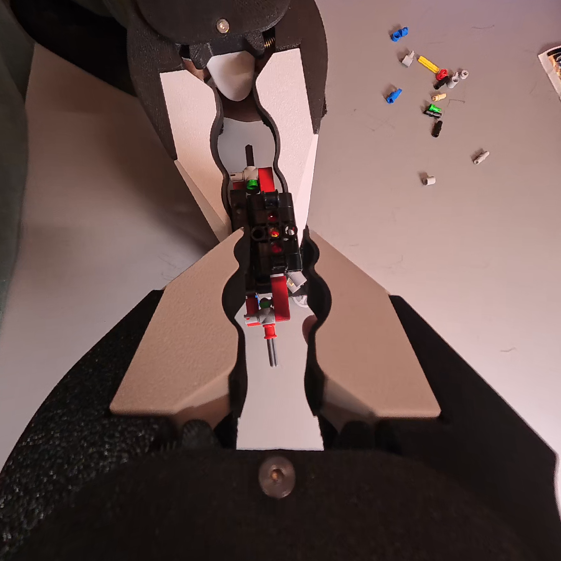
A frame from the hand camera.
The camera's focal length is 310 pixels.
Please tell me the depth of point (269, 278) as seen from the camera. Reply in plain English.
In this image, the depth of point (269, 278) is roughly 15.3 centimeters.
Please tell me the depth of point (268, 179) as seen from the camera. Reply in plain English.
In this image, the depth of point (268, 179) is roughly 16.9 centimeters.
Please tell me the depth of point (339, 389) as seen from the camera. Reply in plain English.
In this image, the depth of point (339, 389) is roughly 7.0 centimeters.
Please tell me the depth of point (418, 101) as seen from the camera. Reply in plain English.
In this image, the depth of point (418, 101) is roughly 29.4 centimeters.
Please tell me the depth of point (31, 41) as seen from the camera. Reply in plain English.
In this image, the depth of point (31, 41) is roughly 26.5 centimeters.
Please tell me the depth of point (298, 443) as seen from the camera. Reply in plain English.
In this image, the depth of point (298, 443) is roughly 26.0 centimeters.
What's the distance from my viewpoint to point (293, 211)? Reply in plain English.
The camera sees point (293, 211) at a depth of 16.6 centimeters.
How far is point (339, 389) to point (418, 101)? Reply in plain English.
The actual distance between point (339, 389) and point (418, 101) is close to 32.6 centimeters.
